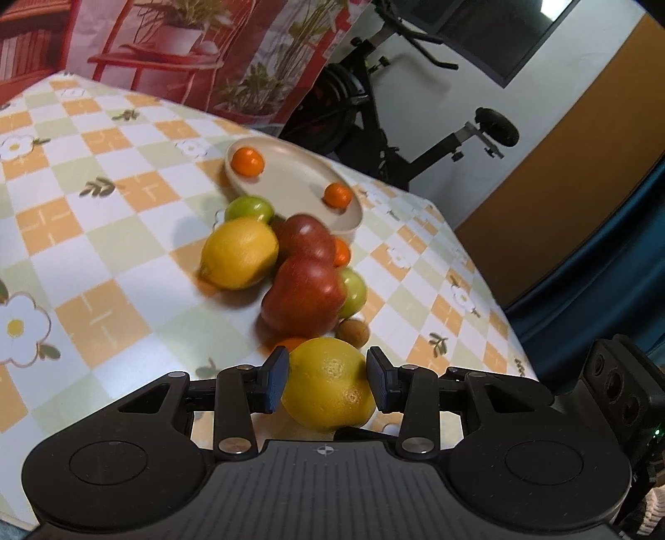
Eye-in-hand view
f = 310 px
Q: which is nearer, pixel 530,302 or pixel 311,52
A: Pixel 530,302.
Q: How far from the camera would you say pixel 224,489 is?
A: About 4.7 centimeters.
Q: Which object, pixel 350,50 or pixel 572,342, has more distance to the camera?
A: Pixel 350,50.
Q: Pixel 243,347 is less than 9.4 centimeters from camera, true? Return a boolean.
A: False
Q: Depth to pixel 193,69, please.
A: About 71.0 centimeters.
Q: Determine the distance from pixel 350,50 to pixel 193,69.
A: About 79.6 centimeters.
